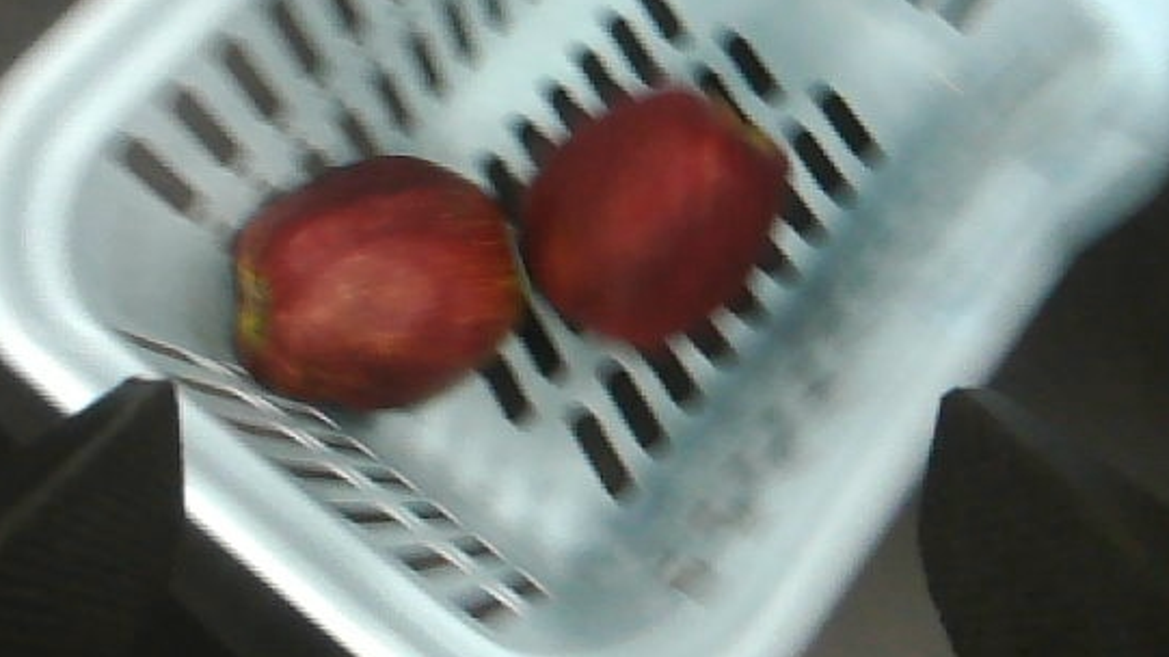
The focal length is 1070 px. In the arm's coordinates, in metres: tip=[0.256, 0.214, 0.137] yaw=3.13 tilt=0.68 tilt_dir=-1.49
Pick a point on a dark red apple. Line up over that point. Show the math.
Dark red apple: pixel (377, 282)
Going straight down, the gripper lands at: (598, 510)
Offset right in the picture: about -0.058 m
Offset up in the picture: about 0.056 m
Picture right, in the arm's axes = (cos(yaw), sin(yaw)) = (cos(3.13), sin(3.13)) = (-1.000, 0.012)
Picture up, in the arm's axes = (-sin(yaw), cos(yaw)) = (-0.012, -1.000)
Move = offset right * picture right + offset up * picture up = -0.058 * (-1.000, 0.012) + 0.056 * (-0.012, -1.000) = (0.057, -0.057) m
Goal = tip + move = (0.256, 0.214) + (0.057, -0.057) = (0.313, 0.157) m
Length of the move = sqrt(0.057^2 + (-0.057)^2) = 0.081 m
Lined up already (within 0.02 m)? 0.081 >= 0.02, so no
